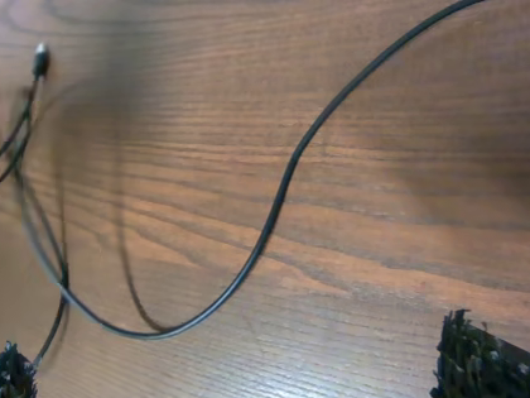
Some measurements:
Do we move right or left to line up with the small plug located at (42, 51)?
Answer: Left.
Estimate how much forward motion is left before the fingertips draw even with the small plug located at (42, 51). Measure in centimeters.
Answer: 39.3 cm.
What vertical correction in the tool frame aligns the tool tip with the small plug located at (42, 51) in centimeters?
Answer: Up 6.0 cm.
